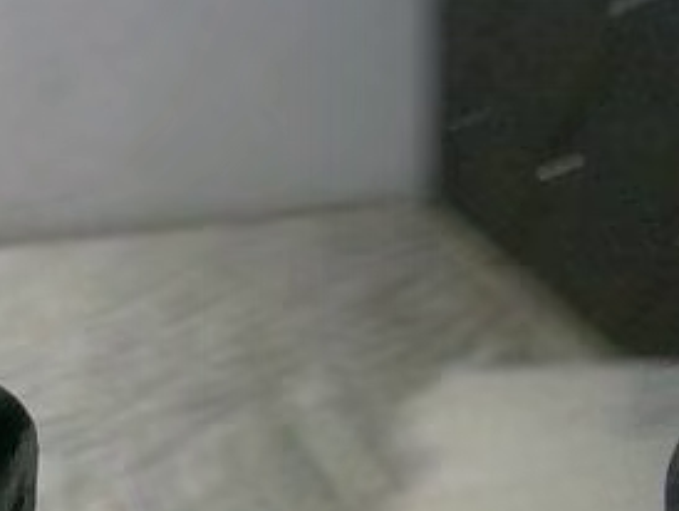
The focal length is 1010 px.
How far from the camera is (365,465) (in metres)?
0.876

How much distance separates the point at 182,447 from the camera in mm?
907

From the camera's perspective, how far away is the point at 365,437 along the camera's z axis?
3.022 feet

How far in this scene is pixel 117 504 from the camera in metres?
0.821
